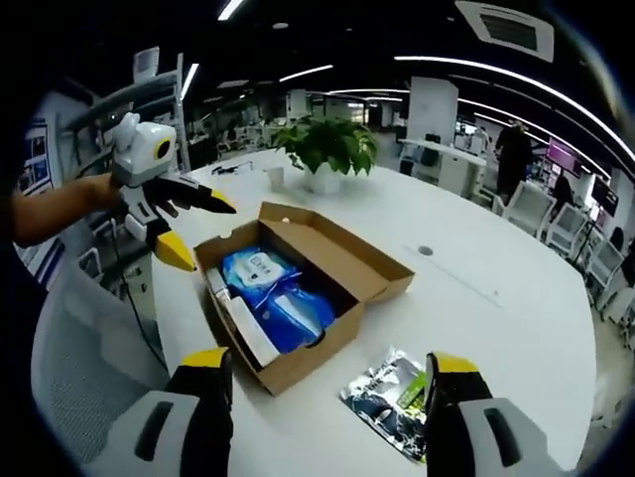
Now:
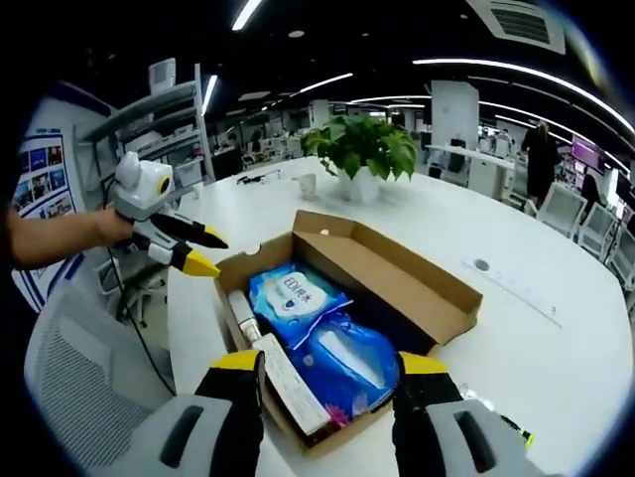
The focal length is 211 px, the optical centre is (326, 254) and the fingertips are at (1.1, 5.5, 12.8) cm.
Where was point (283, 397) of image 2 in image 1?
[247, 340]
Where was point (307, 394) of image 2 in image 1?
[263, 338]
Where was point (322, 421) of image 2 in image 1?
[273, 356]
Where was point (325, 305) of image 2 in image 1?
[281, 276]
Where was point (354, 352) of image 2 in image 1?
[299, 309]
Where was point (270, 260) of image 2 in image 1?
[240, 243]
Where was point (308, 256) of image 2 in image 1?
[270, 240]
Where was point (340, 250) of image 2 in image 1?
[297, 235]
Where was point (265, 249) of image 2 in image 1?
[236, 234]
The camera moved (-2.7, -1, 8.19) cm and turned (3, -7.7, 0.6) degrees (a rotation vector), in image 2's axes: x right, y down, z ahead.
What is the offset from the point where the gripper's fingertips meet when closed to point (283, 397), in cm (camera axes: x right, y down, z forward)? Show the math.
Same point in image 1: (247, 340)
Lens distortion: too large to triangulate
Depth by eye ≈ 15.6 cm
Right of the camera ≈ -4.0 cm
Down from the camera ≈ 12.8 cm
From the fingertips = (right, down, depth) - fingertips = (-4.0, 12.8, 15.6) - (1.1, 5.5, 12.8) = (-5.1, 7.3, 2.8) cm
Is that point where the fingertips would close? no
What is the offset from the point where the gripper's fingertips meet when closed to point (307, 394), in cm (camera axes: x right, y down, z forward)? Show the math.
Same point in image 1: (263, 338)
Lens distortion: too large to triangulate
Depth by eye ≈ 15.8 cm
Right of the camera ≈ -1.8 cm
Down from the camera ≈ 12.4 cm
From the fingertips = (right, down, depth) - fingertips = (-1.8, 12.4, 15.8) - (1.1, 5.5, 12.8) = (-2.9, 6.9, 3.0) cm
Is that point where the fingertips would close? no
